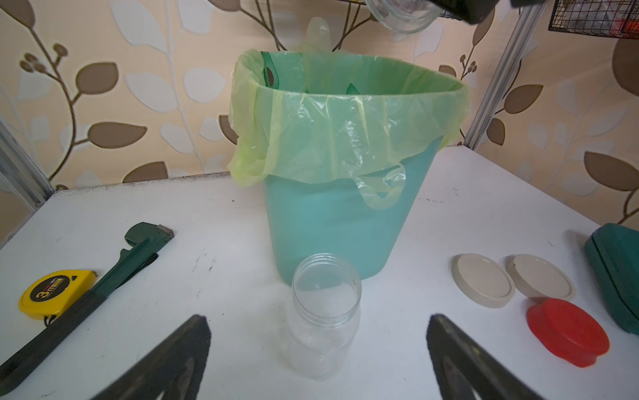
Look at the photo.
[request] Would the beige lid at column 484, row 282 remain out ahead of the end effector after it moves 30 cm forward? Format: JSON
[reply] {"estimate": false}
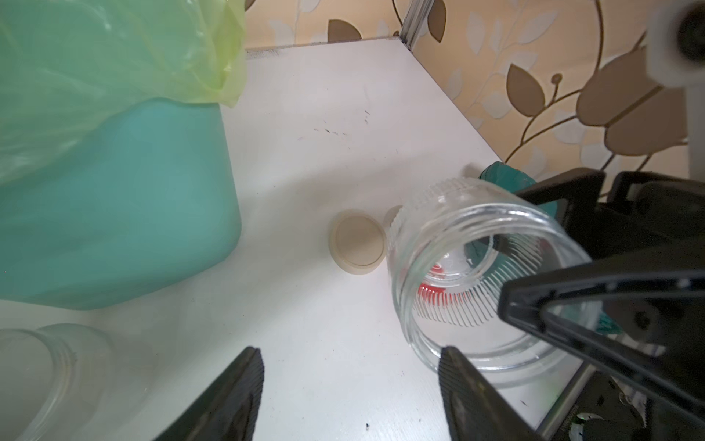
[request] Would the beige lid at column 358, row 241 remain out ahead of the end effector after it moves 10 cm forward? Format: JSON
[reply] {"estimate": true}
